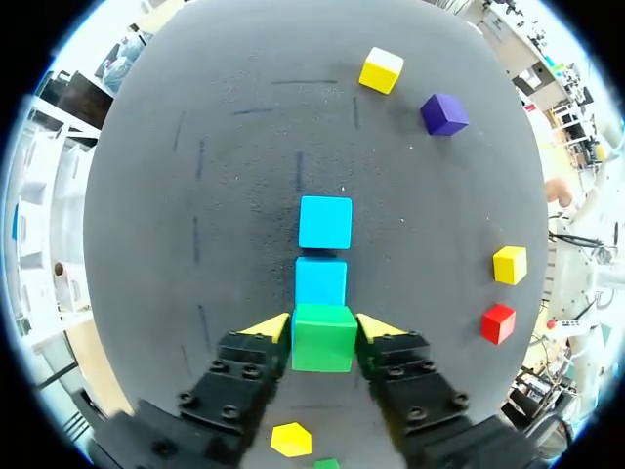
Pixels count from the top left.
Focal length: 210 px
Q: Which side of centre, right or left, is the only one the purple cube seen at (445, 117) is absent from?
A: Left.
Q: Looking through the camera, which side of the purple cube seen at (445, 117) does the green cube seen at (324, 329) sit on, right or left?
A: Left.
